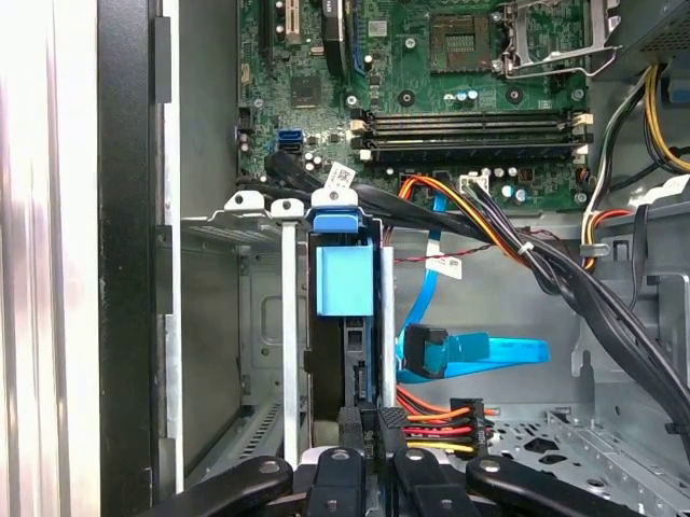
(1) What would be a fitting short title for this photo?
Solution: Inside an open desktop computer
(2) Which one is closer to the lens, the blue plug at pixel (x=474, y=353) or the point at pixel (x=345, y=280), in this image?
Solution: point at pixel (x=345, y=280)
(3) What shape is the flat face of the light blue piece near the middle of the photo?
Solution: It is roughly rectangular, close to a square.
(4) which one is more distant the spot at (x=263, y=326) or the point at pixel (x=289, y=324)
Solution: spot at (x=263, y=326)
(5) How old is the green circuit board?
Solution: The photo can't show how old the circuit board is.
